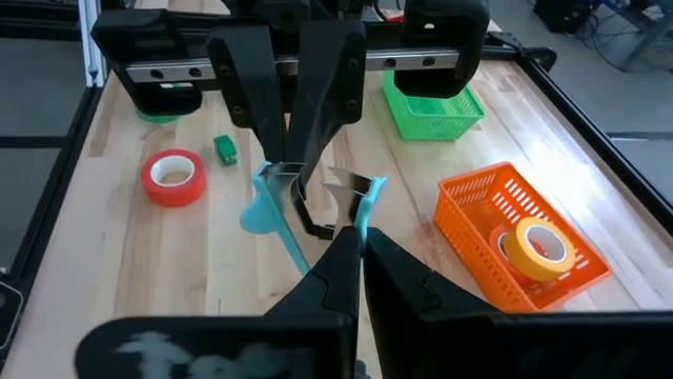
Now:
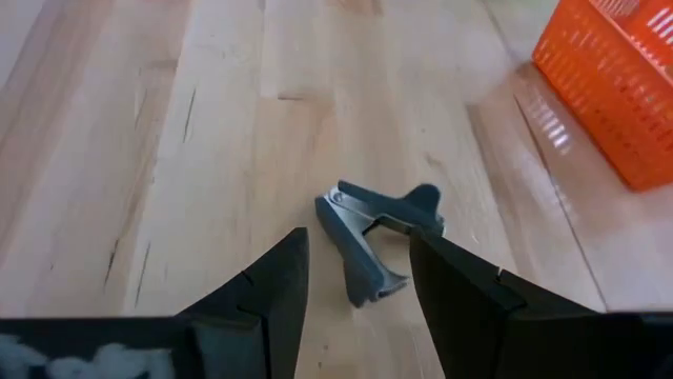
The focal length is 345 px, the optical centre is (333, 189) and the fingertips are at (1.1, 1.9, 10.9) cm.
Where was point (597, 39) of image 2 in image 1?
[462, 223]
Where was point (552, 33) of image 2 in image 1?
[440, 212]
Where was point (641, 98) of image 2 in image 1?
[489, 262]
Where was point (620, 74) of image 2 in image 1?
[476, 246]
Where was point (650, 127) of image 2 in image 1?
[497, 280]
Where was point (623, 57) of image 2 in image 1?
[474, 237]
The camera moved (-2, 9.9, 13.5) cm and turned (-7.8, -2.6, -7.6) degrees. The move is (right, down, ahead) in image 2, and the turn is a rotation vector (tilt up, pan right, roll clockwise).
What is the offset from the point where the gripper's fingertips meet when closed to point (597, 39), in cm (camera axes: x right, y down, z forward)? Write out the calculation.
Same point in image 1: (462, 223)
Lens distortion: small
Corrected for the turn = (462, 223) rotated by (7.8, 2.6, 7.6) degrees = (476, 194)
Disparity in y = 194 − 39 = 155 px
Pixels from centre = 194 − 189 = 5 px
Depth = (focal length × move down − pixels from centre × move ahead) ÷ disparity = (345 × 9.9 − 5 × 13.5) ÷ 155 = (3415.5 − 67.5) ÷ 155 = 3348 ÷ 155 = 21.6 cm
Right of the camera ≈ 16.8 cm
Down from the camera ≈ -9.5 cm
From the fingertips = (right, down, depth) − fingertips = (16.8, -9.5, 21.6) − (1.1, 1.9, 10.9) = (15.7, -11.4, 10.7) cm
Is that point where the fingertips would close? no
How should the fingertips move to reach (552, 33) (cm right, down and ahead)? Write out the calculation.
Same point in image 1: (440, 212)
Lens distortion: small
Corrected for the turn = (440, 212) rotated by (7.8, 2.6, 7.6) degrees = (456, 180)
Disparity in y = 180 − 33 = 147 px
Pixels from centre = 180 − 189 = -9 px
Depth = (focal length × move down − pixels from centre × move ahead) ÷ disparity = (345 × 9.9 − (-9) × 13.5) ÷ 147 = (3415.5 − (-121.5)) ÷ 147 = 3537 ÷ 147 = 24.1 cm
Right of the camera ≈ 15.6 cm
Down from the camera ≈ -11.1 cm
From the fingertips = (right, down, depth) − fingertips = (15.6, -11.1, 24.1) − (1.1, 1.9, 10.9) = (14.5, -13.0, 13.2) cm
Is that point where the fingertips would close? no
